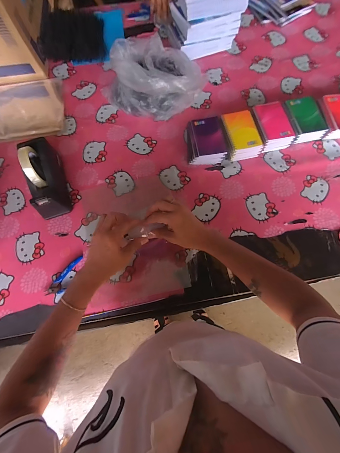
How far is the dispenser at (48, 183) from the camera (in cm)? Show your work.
Edge pixels: (33, 139), (55, 217)
Physical size ≈ 21.5 cm
Apparent size = √((55 - 33)² + (217 - 139)²) = 81 px
Focal length ≈ 220 px
Depth = focal length × physical size / apparent size = 220 × 21.5 / 81 = 58.4 cm
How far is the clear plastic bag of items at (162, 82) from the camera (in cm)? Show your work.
Edge pixels: (111, 82), (207, 82)
Physical size ≈ 29.8 cm
Apparent size = 207 - 111 = 96 px
Depth = focal length × physical size / apparent size = 220 × 29.8 / 96 = 68.3 cm
